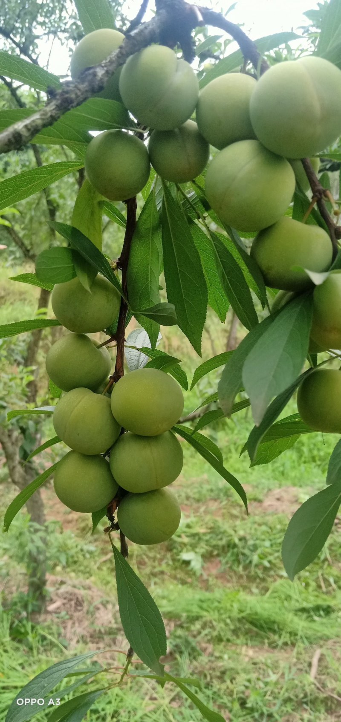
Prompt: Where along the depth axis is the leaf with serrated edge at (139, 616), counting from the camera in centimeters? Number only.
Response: 40.6

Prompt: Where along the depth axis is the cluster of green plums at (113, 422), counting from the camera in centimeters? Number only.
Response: 36.8

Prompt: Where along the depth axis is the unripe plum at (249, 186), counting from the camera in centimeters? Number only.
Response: 28.0

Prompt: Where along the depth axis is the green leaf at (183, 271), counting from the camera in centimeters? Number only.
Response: 37.4

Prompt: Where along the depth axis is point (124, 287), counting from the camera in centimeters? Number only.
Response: 38.4

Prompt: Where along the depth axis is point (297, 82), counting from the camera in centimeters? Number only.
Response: 27.2

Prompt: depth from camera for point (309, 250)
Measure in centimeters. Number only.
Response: 28.9

